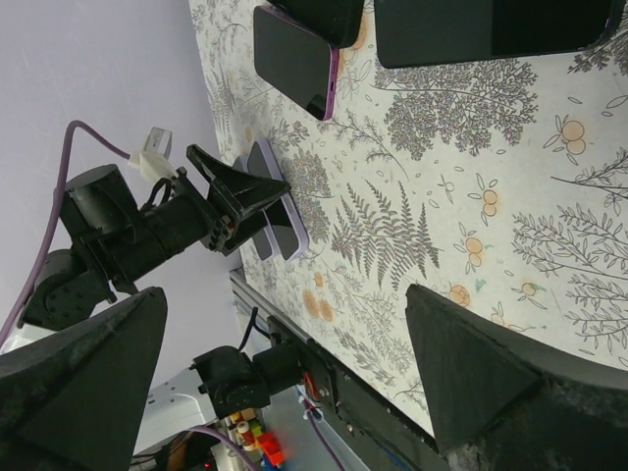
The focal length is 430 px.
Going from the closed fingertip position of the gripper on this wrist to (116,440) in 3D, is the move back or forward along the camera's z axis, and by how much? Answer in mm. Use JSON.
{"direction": "back", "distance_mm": 47}

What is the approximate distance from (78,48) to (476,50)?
0.664 meters

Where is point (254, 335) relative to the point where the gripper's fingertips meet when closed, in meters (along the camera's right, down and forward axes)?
(-0.108, 0.177, 0.683)

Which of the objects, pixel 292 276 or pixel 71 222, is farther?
pixel 292 276

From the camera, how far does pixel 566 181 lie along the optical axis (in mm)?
218

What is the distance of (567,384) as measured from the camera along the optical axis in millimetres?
65

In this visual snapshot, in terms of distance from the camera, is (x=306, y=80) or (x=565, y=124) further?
(x=306, y=80)

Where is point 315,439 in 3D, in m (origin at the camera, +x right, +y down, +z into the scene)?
(0.001, 0.327, 0.676)

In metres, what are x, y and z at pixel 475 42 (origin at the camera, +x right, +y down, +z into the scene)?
(0.086, -0.104, 0.233)

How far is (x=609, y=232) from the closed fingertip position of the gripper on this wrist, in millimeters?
162

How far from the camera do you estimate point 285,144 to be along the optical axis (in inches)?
18.94

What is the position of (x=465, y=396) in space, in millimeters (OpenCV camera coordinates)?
(35, 38, 101)

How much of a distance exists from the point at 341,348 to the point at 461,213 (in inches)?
10.66

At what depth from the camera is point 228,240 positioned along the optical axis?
1.718 ft

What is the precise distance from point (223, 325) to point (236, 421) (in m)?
0.253

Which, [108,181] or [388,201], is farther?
[108,181]

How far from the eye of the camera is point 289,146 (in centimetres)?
47.3

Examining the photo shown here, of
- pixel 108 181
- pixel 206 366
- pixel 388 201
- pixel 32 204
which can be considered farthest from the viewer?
pixel 32 204

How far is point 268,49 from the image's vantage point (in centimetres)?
43.3

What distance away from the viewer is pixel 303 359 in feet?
1.960

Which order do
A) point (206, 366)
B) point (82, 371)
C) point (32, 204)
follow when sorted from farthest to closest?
point (32, 204) > point (206, 366) > point (82, 371)

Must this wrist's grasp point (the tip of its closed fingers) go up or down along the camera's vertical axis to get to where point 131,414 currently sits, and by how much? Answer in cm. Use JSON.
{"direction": "down", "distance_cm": 2.9}

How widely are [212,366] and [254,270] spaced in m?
0.198

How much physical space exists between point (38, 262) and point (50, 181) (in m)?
0.309

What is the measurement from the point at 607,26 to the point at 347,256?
0.283 meters

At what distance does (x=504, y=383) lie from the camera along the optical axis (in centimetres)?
8.3

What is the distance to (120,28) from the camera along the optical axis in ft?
2.242
